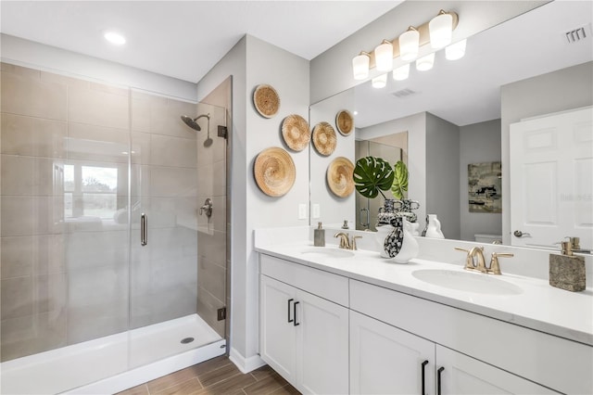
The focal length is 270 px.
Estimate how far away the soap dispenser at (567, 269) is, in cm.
103.5
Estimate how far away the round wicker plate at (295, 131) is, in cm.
224.6
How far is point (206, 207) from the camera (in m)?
2.449
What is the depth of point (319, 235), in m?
2.092
